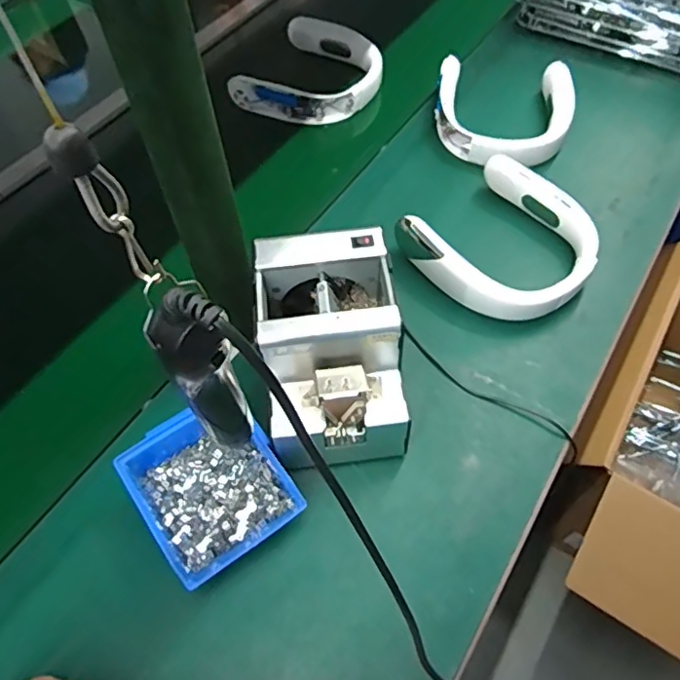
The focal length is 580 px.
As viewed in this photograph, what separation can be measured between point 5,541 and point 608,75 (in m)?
1.066

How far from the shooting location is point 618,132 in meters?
0.864

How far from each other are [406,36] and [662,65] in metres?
0.432

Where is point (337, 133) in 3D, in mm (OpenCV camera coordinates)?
(-4, -324, 910)

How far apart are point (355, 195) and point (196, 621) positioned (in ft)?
1.837

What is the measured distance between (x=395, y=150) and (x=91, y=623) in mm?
695

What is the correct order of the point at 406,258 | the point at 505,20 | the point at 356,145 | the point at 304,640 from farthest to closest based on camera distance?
the point at 505,20
the point at 356,145
the point at 406,258
the point at 304,640

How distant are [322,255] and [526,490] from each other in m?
0.299

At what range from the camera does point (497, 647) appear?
1.218m

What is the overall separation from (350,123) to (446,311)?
1.346 feet

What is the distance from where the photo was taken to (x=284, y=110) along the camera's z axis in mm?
876

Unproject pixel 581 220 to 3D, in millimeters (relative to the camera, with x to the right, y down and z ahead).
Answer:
(292, -145, 700)

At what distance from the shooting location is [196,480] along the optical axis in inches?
21.72

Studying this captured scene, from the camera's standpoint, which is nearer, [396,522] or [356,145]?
[396,522]

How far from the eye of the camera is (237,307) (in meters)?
0.518

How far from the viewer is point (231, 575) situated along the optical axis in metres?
0.519

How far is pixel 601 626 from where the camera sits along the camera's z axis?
1.216 metres

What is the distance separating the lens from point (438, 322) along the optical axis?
0.670 meters

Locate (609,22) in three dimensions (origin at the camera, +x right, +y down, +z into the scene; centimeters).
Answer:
(45.0, -53.0, 96.7)

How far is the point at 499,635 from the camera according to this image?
122.9 cm

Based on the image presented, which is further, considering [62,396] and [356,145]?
[356,145]

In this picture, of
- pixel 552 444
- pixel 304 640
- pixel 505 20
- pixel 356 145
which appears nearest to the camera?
pixel 304 640

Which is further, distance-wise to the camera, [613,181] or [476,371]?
[613,181]
